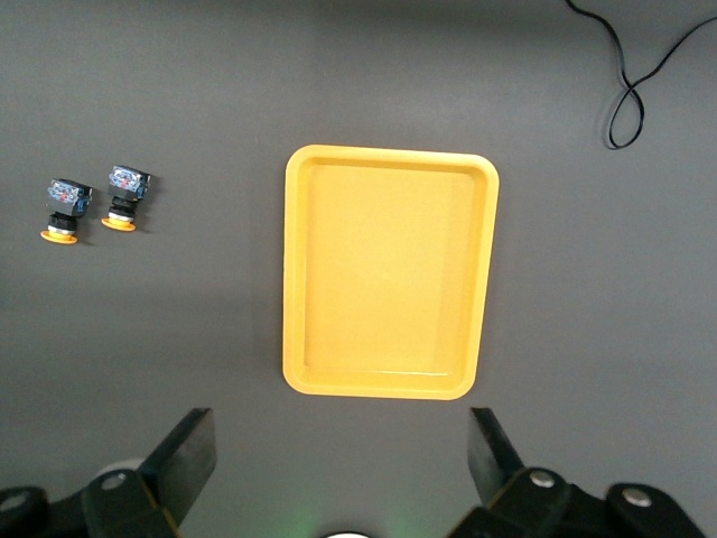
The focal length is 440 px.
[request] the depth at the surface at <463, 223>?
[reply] 57.6 centimetres.
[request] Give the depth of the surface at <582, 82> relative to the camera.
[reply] 54.0 centimetres.
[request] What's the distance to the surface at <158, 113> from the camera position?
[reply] 54.4 centimetres.
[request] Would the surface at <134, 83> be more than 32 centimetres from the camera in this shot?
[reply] Yes.
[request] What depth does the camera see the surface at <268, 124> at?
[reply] 54.8 centimetres.
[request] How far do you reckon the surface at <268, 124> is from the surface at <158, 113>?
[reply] 13.9 centimetres.
